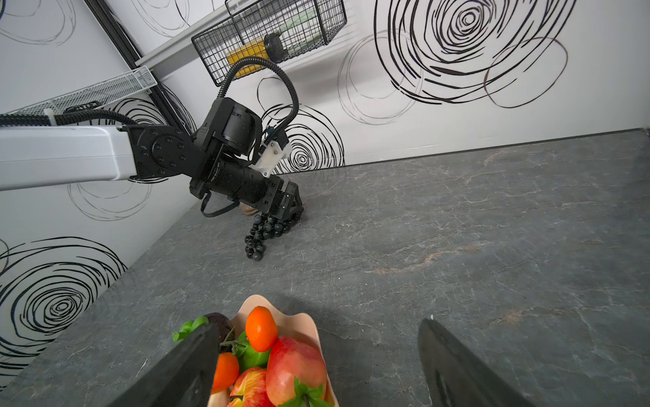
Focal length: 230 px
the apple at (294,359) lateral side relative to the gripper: left
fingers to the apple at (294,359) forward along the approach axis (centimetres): 7
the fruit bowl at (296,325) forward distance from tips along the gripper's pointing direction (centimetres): 13
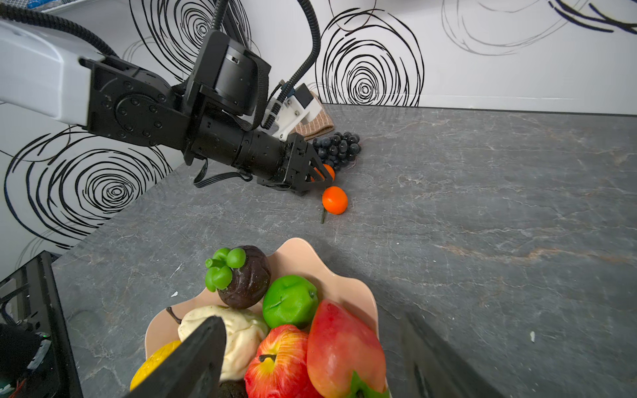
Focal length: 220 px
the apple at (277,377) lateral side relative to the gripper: left
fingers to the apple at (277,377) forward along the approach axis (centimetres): 3
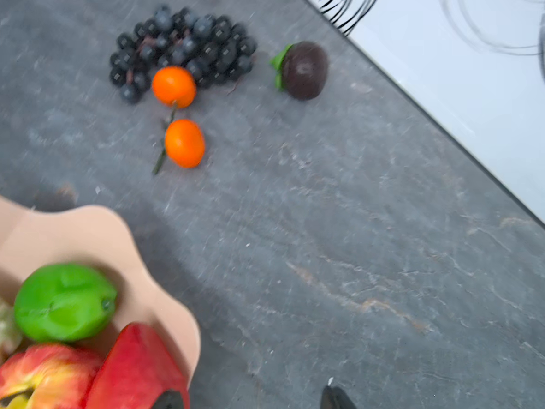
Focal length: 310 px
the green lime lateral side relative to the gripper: left
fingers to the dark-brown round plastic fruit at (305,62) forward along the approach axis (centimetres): 33
